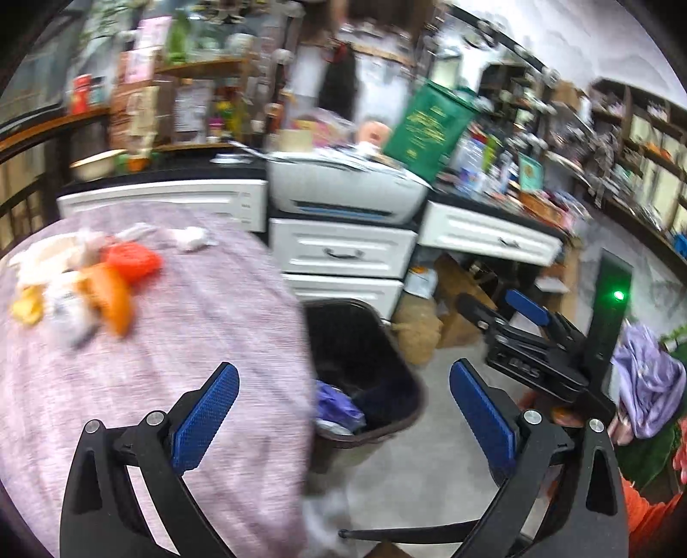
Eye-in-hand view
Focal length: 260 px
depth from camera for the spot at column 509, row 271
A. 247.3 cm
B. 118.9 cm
B.

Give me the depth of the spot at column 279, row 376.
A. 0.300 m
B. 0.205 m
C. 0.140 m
B.

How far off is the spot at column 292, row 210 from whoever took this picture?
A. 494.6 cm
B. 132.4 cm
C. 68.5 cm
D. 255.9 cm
C.

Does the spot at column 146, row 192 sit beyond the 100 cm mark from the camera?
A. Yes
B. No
B.

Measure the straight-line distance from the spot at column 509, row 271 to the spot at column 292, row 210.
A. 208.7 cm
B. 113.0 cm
B.

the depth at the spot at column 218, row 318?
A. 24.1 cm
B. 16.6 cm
A.

